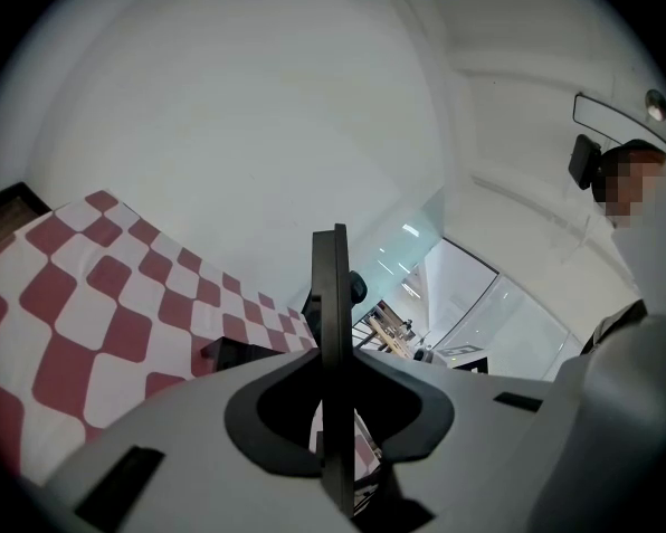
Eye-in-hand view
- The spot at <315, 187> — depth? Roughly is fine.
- 102 cm
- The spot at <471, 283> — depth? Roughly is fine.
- 201 cm
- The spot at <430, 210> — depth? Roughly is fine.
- 167 cm
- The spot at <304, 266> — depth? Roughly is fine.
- 135 cm
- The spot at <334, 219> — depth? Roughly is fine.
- 123 cm
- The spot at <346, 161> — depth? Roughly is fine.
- 100 cm
